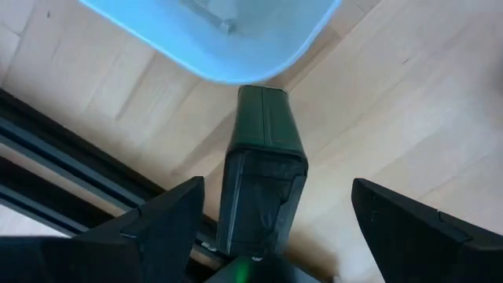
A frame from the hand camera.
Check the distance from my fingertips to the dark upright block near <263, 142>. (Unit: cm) 2.5
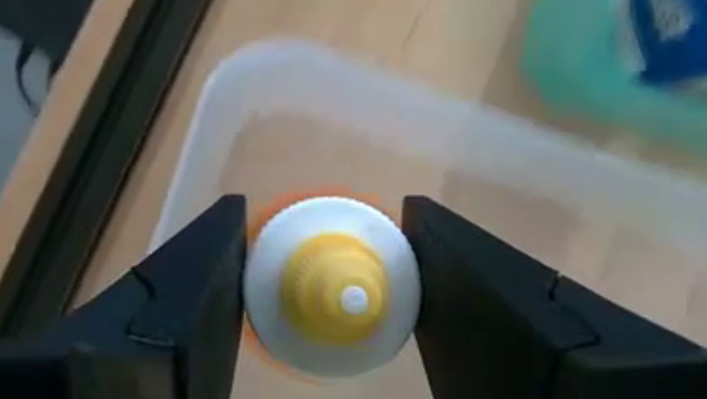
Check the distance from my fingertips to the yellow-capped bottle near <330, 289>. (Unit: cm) 2.5
